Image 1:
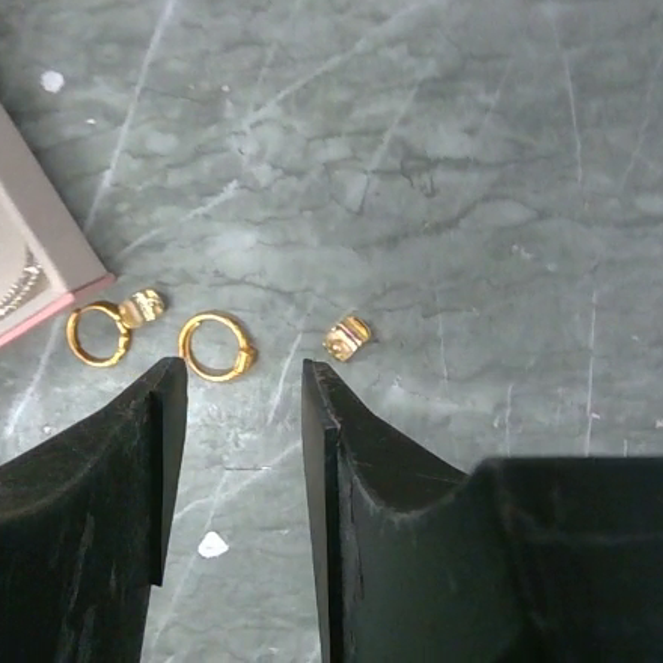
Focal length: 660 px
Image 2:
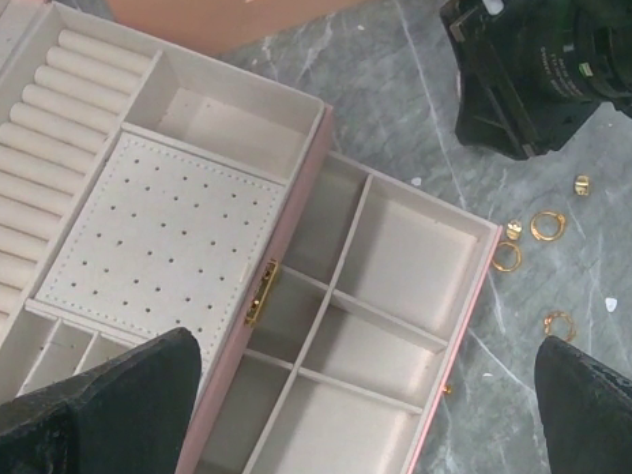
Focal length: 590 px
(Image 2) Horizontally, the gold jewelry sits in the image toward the right.
